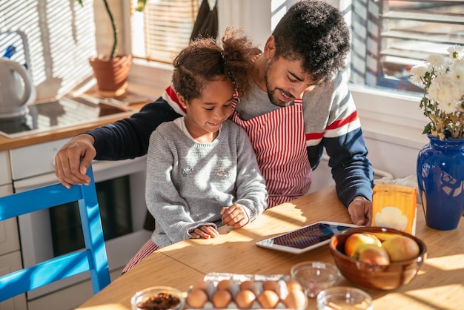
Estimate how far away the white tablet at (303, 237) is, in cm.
140.3
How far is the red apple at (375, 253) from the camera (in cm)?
116.9
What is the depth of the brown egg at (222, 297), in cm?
106.4
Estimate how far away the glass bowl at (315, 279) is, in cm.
121.8
